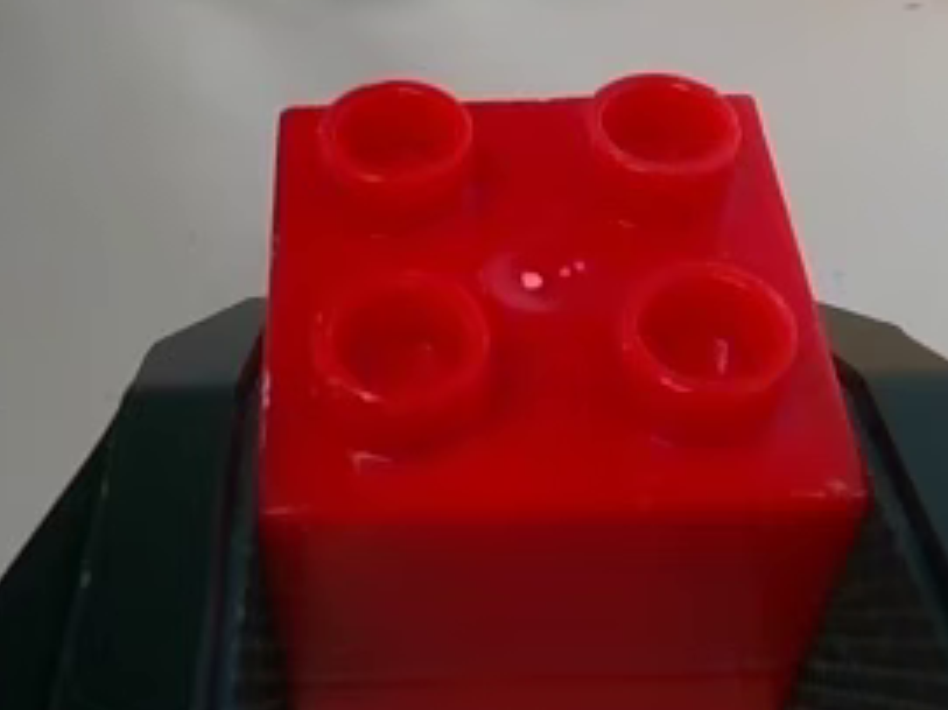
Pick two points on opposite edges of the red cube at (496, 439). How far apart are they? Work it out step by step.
Real size ≈ 2.9 cm
Opposite edges: (263, 443), (847, 434)
Size in the image = sqrt((847 - 263)^2 + (443 - 434)^2) = 584 px
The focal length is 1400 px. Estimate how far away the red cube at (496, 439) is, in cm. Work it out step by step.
Depth = focal length * real size / size in the image = 1400 * 2.9 / 584 = 7.0 cm
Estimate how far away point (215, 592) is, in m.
0.064
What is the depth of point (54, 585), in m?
0.067
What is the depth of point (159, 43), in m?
0.169
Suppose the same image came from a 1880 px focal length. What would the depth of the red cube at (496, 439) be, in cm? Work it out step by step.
Depth = focal length * real size / size in the image = 1880 * 2.9 / 584 = 9.3 cm
